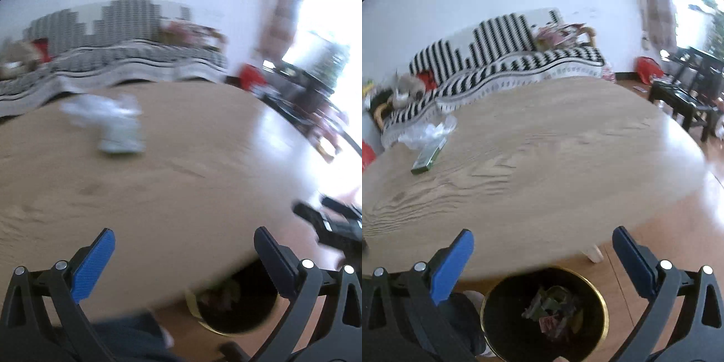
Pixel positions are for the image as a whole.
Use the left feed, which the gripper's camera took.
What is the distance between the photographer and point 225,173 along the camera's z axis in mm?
264

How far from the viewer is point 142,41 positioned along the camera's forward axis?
99.6cm

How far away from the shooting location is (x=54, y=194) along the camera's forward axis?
0.196 metres

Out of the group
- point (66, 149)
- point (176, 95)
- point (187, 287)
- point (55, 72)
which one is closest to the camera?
point (187, 287)

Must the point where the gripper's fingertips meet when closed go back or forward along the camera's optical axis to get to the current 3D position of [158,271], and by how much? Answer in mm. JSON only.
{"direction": "forward", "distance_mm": 32}

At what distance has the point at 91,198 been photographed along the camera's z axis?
203 millimetres

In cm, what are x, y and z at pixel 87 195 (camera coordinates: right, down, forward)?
(-12.5, 2.0, 20.4)

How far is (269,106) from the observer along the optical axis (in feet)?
1.636

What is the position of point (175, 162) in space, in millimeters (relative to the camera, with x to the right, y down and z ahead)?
(-8, -29, 263)

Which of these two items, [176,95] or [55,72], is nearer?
[176,95]

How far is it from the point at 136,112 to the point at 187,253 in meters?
0.300

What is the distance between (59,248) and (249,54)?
260.3 cm

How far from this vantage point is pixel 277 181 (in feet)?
0.896

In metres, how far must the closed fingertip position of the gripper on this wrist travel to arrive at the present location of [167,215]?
0.078

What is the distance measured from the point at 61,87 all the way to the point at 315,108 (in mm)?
2104

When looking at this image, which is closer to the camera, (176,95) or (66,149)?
(66,149)

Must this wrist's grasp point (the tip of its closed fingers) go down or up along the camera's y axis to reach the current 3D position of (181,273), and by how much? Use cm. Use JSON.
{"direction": "down", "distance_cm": 6.5}

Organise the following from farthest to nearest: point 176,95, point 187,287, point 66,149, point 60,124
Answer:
1. point 176,95
2. point 60,124
3. point 66,149
4. point 187,287

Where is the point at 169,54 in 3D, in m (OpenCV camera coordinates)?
(-0.067, -0.732, 0.795)

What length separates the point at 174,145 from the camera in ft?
0.945

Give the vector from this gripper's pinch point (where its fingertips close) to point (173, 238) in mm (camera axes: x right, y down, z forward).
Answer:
(-9, 32, 58)

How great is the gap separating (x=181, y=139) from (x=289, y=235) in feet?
0.789

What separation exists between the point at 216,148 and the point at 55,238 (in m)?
0.289

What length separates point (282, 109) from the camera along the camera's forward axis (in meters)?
1.049

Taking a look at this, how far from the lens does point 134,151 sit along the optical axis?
25.6 cm

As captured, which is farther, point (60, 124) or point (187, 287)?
point (60, 124)

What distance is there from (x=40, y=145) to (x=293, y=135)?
626mm
